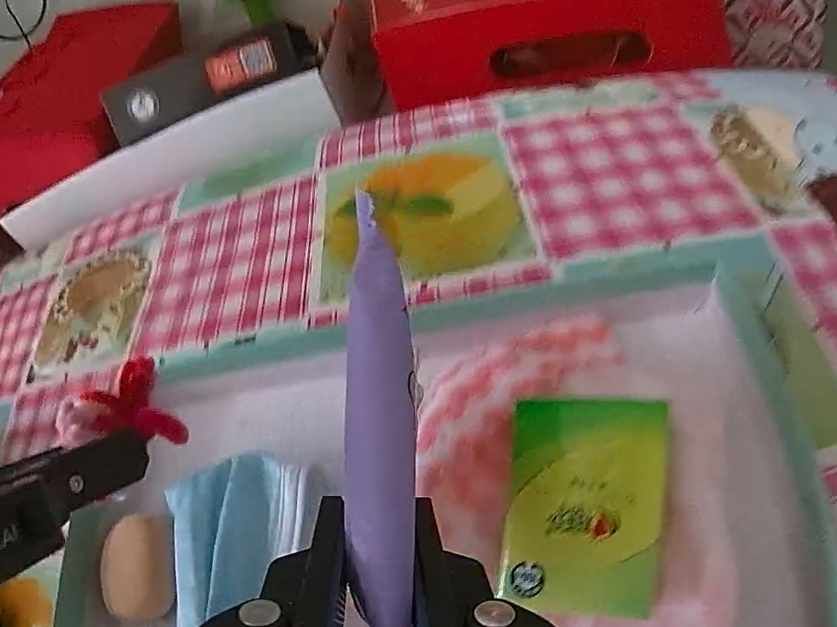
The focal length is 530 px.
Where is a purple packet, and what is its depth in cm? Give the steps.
Location: (382, 422)
Edge pixels: (344, 450), (416, 446)
Apparent size = √((416 − 344)² + (450 − 446)²) = 72 px
True size ≈ 1.4 cm
Distance = focal length × true size ÷ apparent size = 530 × 1.4 ÷ 72 = 10.3 cm
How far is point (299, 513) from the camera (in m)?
0.183
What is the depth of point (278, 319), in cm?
27.7
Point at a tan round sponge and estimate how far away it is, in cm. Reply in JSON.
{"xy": [135, 567], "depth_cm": 19.7}
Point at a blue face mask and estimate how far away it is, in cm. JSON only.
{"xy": [223, 541], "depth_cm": 18.5}
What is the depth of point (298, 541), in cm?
17.9
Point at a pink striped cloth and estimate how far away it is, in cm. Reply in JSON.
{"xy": [497, 370], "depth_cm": 17.3}
